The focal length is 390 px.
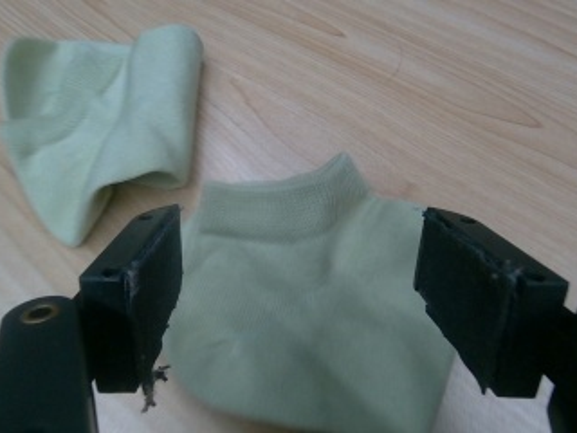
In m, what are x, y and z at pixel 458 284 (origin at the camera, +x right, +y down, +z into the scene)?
(0.035, 0.014, 0.084)

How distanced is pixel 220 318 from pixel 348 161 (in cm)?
8.2

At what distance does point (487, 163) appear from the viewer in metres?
0.166

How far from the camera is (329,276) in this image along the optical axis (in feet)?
0.466

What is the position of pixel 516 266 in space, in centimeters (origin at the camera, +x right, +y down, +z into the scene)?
(4.0, 0.9, 7.1)

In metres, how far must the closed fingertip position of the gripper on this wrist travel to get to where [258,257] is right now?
0.036

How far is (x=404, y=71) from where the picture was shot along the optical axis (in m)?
0.191

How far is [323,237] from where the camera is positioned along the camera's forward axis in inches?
5.88

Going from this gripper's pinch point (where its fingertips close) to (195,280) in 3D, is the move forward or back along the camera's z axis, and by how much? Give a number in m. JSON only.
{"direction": "forward", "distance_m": 0.028}

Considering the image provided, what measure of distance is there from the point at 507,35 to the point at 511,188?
93mm

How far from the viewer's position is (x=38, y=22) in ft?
0.689

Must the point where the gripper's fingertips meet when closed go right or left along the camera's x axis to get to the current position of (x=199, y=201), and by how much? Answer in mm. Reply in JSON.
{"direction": "left", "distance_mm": 37}

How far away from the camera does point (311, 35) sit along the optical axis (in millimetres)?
203

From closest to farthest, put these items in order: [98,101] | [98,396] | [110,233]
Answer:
1. [98,396]
2. [110,233]
3. [98,101]

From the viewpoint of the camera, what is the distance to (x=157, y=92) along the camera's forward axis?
0.154m

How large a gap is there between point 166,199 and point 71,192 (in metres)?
0.039

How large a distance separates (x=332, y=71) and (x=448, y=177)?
0.075 metres

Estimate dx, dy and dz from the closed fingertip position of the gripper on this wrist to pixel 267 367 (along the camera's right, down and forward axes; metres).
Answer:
(-0.008, 0.043, 0.015)

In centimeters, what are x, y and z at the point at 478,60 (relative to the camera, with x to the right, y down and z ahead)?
(9.1, -7.5, 19.5)

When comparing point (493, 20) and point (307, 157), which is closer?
point (307, 157)

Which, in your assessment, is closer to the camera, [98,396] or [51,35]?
[98,396]

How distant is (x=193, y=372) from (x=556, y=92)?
0.194m

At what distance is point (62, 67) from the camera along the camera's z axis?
18.6 cm

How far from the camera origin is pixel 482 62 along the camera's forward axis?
0.194 metres

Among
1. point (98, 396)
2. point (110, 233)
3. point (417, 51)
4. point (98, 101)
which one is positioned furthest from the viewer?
point (417, 51)

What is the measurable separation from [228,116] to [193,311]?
3.50 inches
